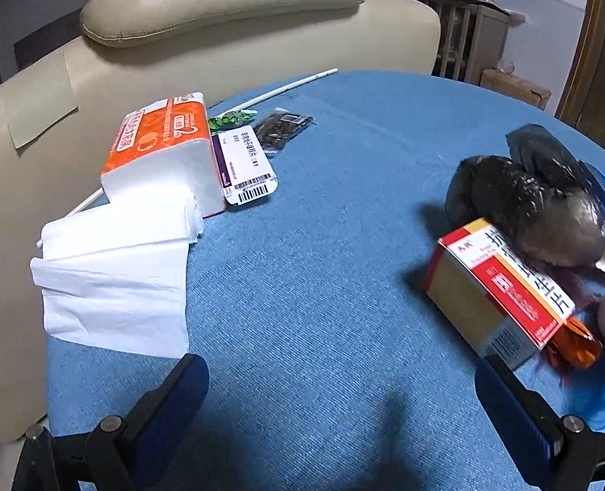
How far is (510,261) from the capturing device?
147 mm

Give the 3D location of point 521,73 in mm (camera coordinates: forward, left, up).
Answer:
(1710, -1619, 1388)

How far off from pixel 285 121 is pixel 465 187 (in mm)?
228

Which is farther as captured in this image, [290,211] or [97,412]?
[290,211]

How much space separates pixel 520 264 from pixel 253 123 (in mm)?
336

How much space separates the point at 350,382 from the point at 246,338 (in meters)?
0.07

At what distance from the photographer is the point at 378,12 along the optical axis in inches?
21.36

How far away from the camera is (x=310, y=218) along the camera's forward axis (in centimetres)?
24.5

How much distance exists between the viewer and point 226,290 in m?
0.20

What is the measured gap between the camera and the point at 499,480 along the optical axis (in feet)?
0.34

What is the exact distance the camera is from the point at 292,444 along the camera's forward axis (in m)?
0.13

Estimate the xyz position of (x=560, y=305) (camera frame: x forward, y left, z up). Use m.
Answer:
(0.123, -0.137, -0.030)

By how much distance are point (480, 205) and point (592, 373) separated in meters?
0.15

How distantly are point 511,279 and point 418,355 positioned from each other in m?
0.07

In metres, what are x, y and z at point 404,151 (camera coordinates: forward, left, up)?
(0.316, -0.108, 0.104)

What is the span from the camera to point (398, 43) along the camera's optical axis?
2.054 feet

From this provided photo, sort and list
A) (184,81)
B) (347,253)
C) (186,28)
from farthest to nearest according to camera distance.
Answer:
(184,81)
(186,28)
(347,253)

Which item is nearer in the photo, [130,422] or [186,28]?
[130,422]

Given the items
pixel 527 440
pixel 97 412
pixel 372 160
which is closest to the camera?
pixel 527 440

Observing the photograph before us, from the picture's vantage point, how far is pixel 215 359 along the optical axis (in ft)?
0.55

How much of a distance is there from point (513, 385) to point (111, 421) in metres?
0.12

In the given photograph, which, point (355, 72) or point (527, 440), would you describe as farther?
point (355, 72)

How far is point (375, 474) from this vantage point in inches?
4.66
